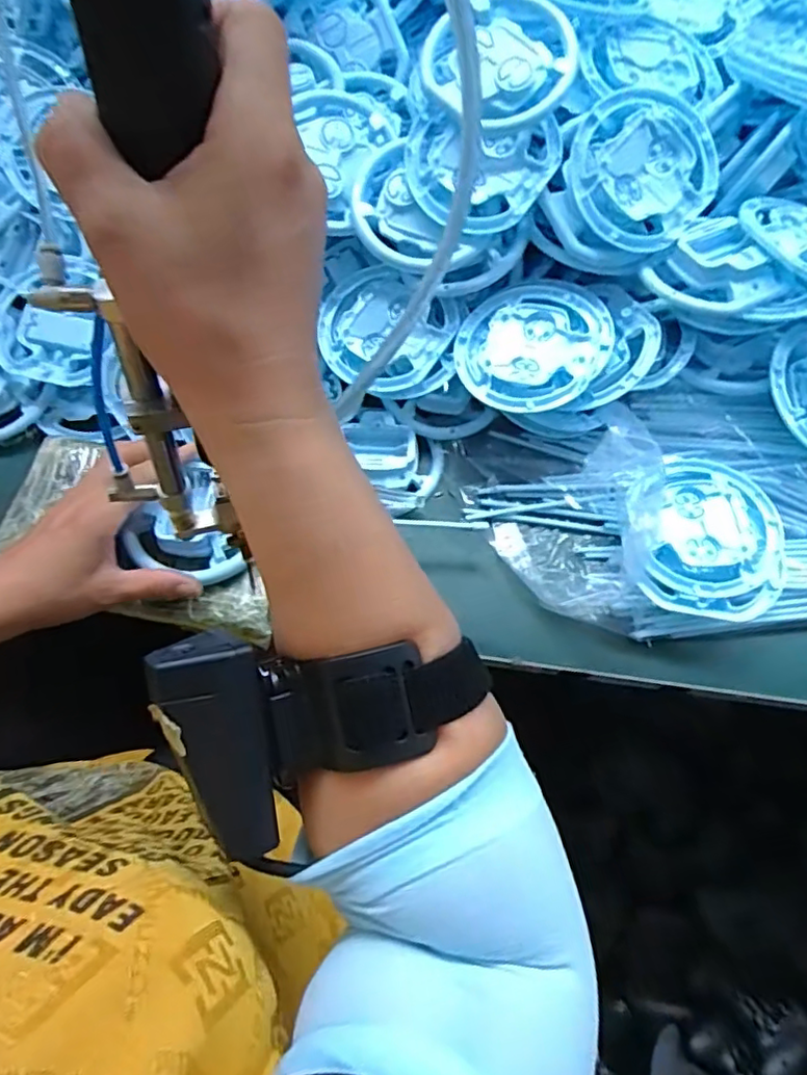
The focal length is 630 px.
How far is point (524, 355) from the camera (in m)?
0.443
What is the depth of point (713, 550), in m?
0.435
